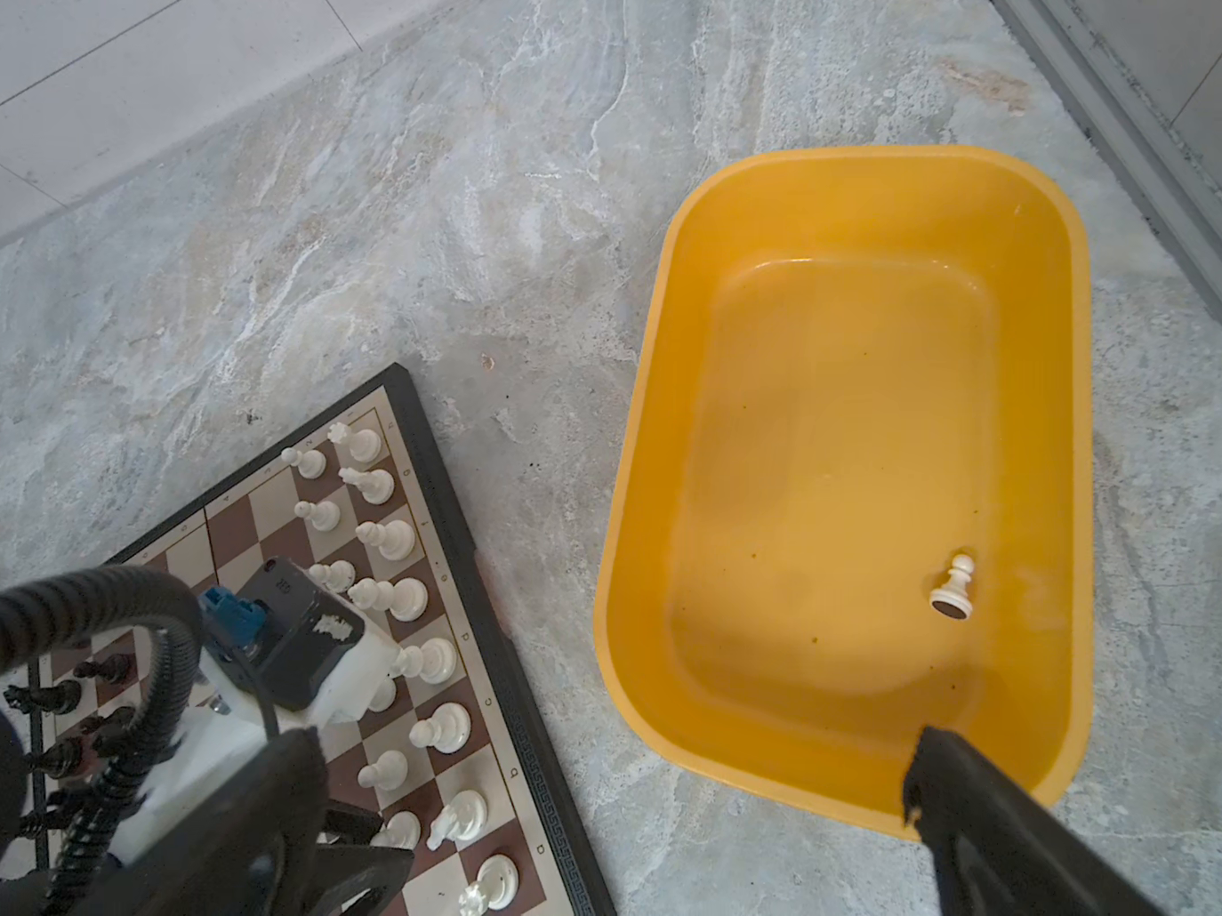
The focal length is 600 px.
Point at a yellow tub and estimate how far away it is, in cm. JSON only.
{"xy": [861, 417], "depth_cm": 29.3}
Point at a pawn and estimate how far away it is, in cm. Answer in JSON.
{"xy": [321, 513], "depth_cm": 34.1}
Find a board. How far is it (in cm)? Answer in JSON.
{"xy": [238, 525], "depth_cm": 36.1}
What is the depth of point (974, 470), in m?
0.272
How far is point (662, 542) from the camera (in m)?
0.290
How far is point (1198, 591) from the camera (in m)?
0.239
